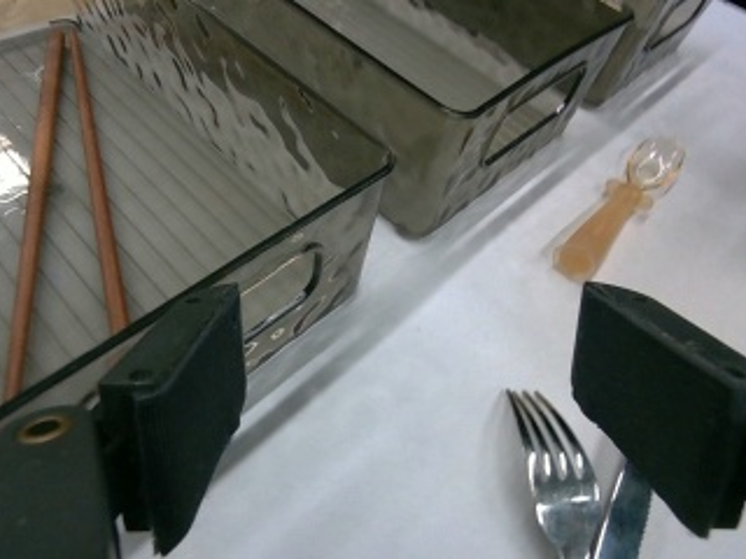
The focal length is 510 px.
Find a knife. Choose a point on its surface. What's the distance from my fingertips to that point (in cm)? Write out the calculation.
Where the fingertips would meet: pixel (413, 313), depth ≈ 11.4 cm
Knife: pixel (623, 518), depth ≈ 17.8 cm
Forward = object depth - fingertip depth = 17.8 - 11.4 = 6.4 cm
Right of the fingertips ≈ 8.0 cm
Down from the fingertips ≈ 7.7 cm
Total distance = sqrt(forward^2 + right^2 + down^2) = sqrt(6.4^2 + 8.0^2 + 7.7^2) = 12.8 cm
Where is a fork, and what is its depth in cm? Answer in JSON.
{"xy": [558, 471], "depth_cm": 18.0}
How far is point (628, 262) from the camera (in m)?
0.265
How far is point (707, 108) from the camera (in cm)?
36.4
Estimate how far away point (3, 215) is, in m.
0.220
